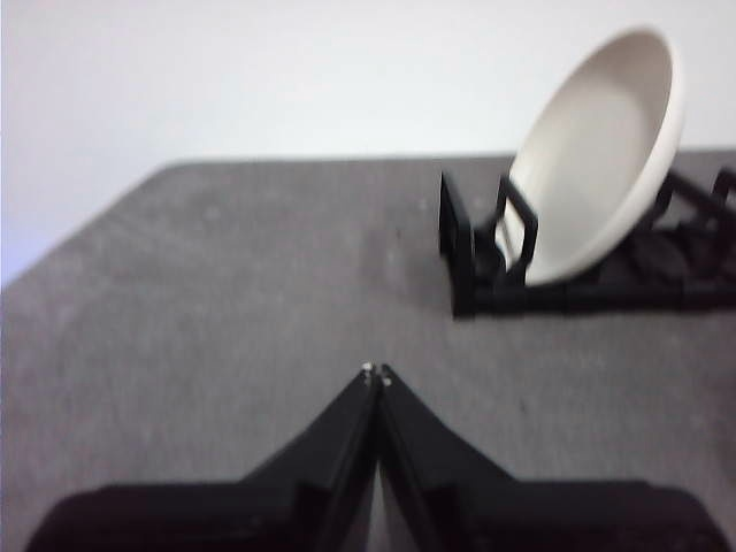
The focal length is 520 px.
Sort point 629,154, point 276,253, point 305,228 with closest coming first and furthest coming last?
1. point 629,154
2. point 276,253
3. point 305,228

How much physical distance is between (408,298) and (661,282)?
18.9cm

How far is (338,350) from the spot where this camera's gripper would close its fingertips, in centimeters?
22.5

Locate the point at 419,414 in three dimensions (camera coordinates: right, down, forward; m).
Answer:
(0.008, 0.027, 0.102)

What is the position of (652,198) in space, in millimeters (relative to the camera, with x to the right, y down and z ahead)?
(157, -45, 299)

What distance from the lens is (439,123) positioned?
737 millimetres

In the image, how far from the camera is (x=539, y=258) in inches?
15.50

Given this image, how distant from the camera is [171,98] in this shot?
2.378 feet

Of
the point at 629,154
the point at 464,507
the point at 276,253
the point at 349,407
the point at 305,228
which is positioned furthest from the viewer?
the point at 305,228

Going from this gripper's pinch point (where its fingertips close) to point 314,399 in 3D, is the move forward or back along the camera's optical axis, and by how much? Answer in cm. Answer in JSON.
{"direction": "forward", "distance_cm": 18.2}

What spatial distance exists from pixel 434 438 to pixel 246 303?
1.112 feet

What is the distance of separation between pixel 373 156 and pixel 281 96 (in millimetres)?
151

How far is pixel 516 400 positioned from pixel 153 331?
25.7cm

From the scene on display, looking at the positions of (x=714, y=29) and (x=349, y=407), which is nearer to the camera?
(x=349, y=407)

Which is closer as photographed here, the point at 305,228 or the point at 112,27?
the point at 305,228

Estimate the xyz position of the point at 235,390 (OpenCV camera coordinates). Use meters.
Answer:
(-0.088, 0.071, 0.324)

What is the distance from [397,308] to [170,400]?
0.169 metres

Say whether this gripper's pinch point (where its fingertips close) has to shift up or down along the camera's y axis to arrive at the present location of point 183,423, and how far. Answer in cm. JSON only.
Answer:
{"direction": "down", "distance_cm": 5.8}

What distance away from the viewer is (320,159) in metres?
0.750

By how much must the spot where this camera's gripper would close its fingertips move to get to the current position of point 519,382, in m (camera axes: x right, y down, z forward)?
(0.088, 0.038, 0.190)

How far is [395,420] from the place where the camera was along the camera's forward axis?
0.099 m

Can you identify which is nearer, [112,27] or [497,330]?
[497,330]

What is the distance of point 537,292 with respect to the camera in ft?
1.241

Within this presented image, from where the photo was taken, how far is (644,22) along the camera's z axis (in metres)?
0.669

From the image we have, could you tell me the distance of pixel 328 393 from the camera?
318 millimetres

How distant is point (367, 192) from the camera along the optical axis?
61.8cm

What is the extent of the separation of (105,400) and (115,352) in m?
0.050
